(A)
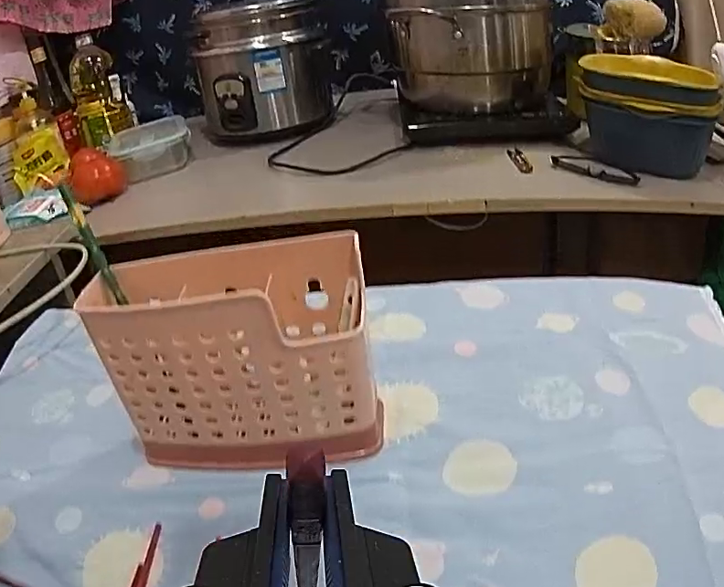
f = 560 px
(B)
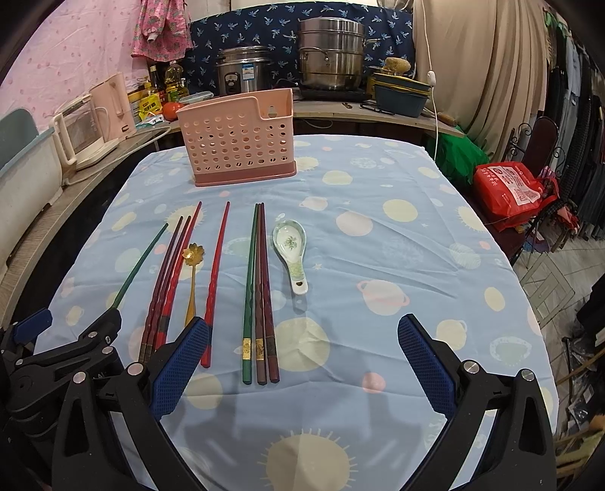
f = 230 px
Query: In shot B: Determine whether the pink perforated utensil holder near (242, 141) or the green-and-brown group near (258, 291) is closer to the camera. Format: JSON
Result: {"answer": "green-and-brown group"}
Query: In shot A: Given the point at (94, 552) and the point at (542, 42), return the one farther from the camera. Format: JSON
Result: {"answer": "point at (542, 42)"}
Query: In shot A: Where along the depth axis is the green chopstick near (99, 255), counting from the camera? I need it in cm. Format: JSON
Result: {"answer_cm": 38.0}
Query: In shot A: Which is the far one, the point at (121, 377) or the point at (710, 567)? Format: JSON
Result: {"answer": "point at (121, 377)"}
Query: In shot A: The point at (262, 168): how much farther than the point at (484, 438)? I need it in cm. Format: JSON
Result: {"answer_cm": 48.6}
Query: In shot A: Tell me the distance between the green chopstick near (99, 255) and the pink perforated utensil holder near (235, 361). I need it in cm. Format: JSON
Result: {"answer_cm": 13.7}
